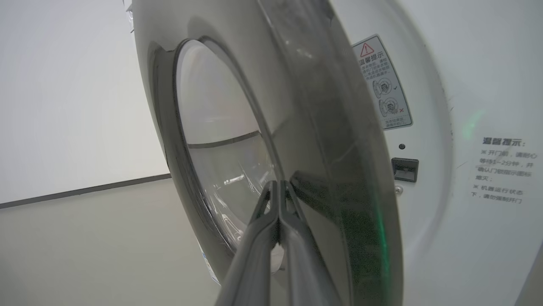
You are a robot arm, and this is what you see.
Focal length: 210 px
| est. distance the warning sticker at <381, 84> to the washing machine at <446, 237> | 16.2 cm. |
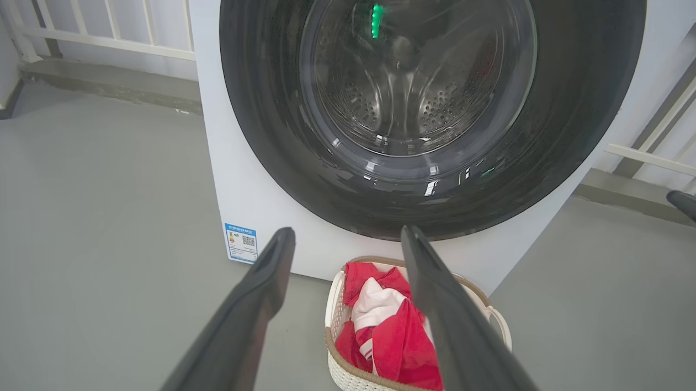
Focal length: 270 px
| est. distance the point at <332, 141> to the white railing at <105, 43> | 121.1 cm. |
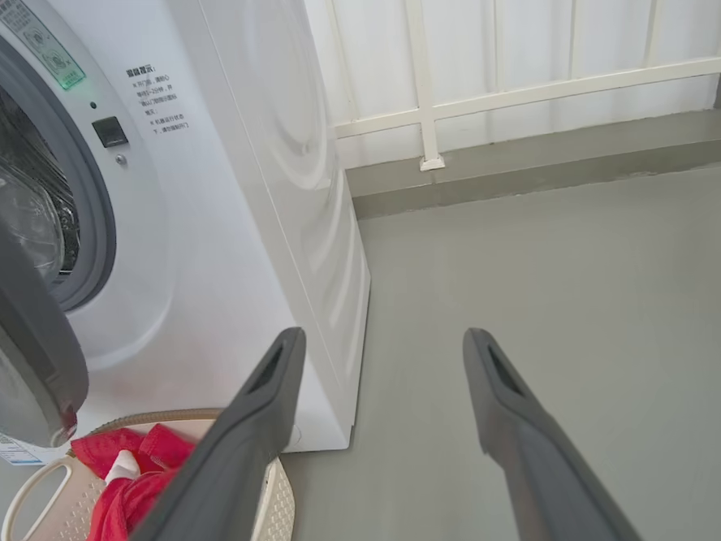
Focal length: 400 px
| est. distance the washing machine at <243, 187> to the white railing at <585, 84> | 118.5 cm. |
